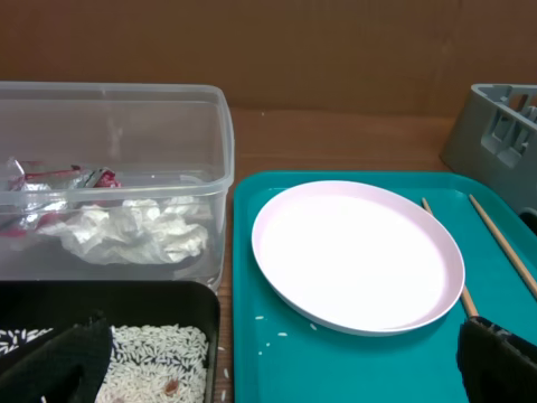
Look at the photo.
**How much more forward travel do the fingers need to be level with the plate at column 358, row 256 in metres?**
around 0.207m

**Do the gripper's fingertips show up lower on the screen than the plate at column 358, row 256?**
yes

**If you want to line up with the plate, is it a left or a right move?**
right

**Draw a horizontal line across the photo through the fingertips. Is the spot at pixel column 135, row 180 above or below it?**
above

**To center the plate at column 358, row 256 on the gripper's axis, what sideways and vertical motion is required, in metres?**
0.066m right; 0.119m down

